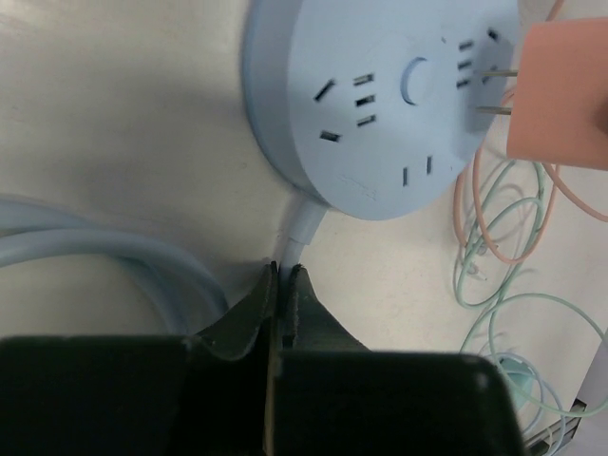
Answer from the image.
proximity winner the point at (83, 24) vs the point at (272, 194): The point at (83, 24).
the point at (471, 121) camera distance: 146 mm.
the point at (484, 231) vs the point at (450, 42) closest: The point at (450, 42).
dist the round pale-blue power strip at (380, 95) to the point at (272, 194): 53 mm.
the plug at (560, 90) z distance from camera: 107 mm.
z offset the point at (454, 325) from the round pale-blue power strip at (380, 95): 149 mm.
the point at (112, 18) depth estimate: 97 mm.
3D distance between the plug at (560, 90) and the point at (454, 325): 196 mm.
